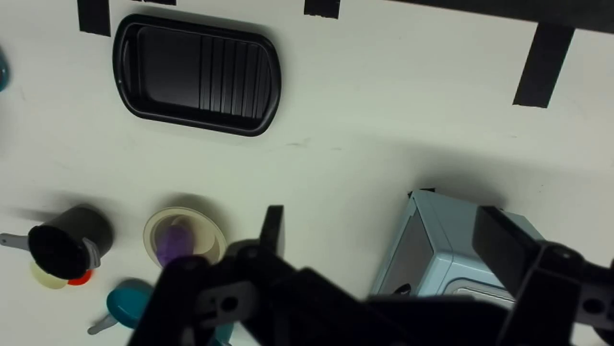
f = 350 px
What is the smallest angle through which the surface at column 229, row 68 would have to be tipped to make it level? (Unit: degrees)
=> 2
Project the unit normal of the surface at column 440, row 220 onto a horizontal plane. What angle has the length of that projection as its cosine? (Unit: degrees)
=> 3
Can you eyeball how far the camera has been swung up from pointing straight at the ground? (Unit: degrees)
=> 24
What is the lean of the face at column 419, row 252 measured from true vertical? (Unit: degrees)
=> 4
